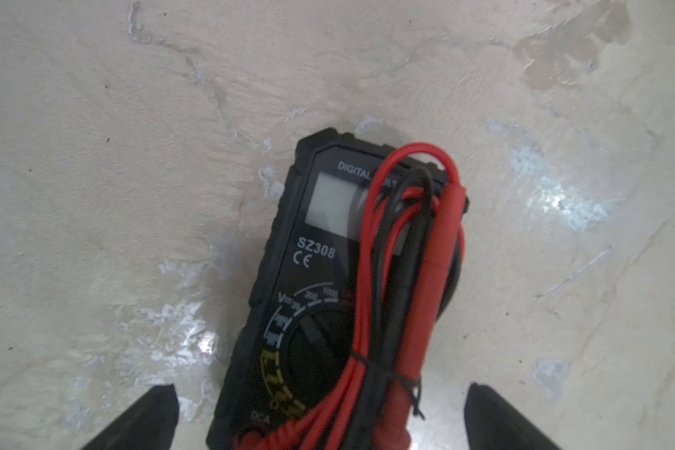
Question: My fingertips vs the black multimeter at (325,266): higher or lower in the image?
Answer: lower

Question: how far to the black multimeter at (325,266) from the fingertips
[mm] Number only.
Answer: 40

